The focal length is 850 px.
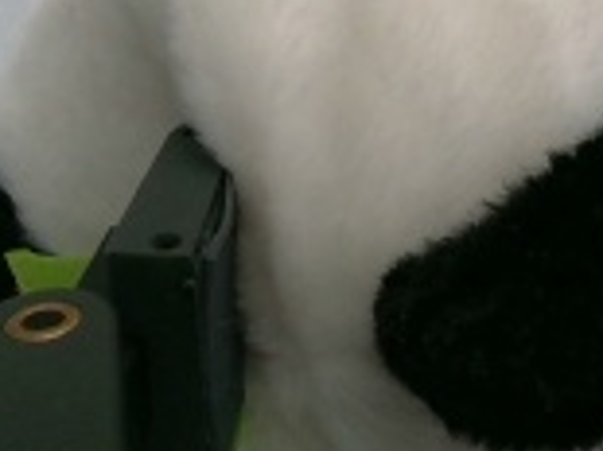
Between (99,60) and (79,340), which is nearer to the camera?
(79,340)

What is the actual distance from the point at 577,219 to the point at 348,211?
0.074ft

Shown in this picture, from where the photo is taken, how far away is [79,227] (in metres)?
0.123

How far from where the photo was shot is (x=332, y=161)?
9.0 cm

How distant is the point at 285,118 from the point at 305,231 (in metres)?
0.012

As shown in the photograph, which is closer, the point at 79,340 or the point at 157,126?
the point at 79,340

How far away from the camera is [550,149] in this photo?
0.079m

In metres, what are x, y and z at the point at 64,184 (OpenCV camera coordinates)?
(-0.033, -0.006, 0.121)

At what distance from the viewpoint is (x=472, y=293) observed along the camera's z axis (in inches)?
3.17

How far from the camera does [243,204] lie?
3.54 inches

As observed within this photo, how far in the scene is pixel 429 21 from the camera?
0.091 m

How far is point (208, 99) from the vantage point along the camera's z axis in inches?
3.47

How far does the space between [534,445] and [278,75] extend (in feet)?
0.154

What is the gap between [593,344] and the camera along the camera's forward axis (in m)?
0.078

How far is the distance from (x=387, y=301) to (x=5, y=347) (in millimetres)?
35

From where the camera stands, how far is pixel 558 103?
0.275 ft

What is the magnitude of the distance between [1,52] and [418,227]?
0.139 metres

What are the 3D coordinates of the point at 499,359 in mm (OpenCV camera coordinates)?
(19, 12, 80)

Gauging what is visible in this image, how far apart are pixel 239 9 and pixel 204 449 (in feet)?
0.158

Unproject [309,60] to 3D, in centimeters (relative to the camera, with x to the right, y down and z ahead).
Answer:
(0.1, -1.9, 9.6)
